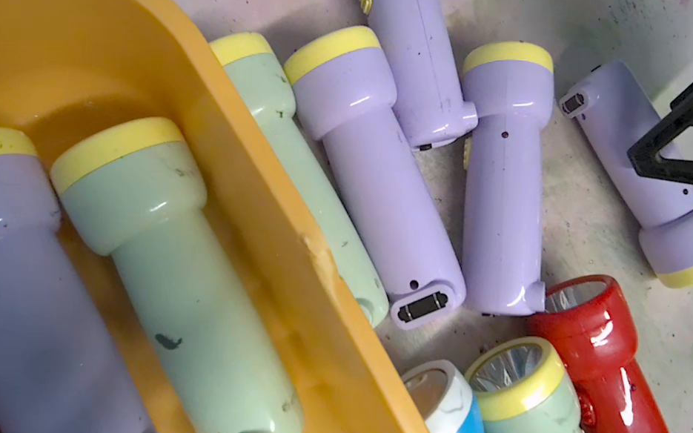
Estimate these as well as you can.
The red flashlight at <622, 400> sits 22.4 centimeters from the camera.
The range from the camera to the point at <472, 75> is 23.6 centimeters.
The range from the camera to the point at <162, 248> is 17.6 centimeters.
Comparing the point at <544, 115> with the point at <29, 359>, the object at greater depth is the point at <544, 115>.
